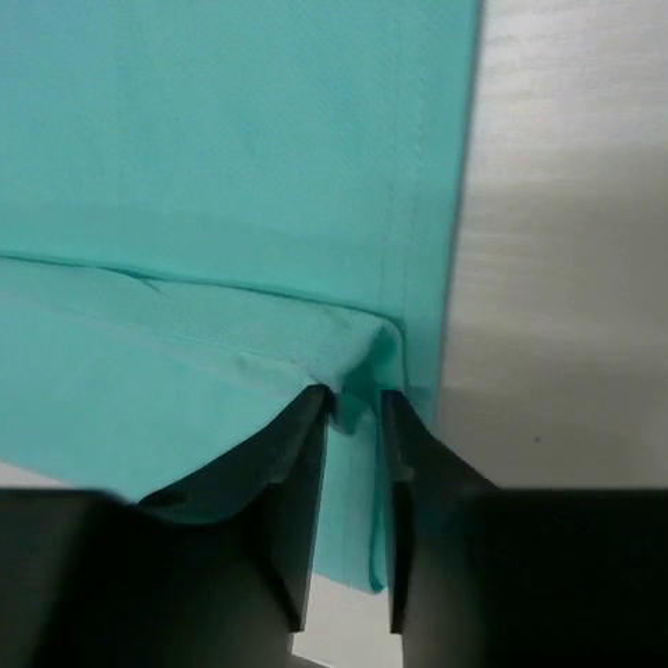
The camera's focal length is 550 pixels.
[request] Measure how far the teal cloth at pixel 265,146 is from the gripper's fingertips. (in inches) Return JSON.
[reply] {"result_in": 2.8}
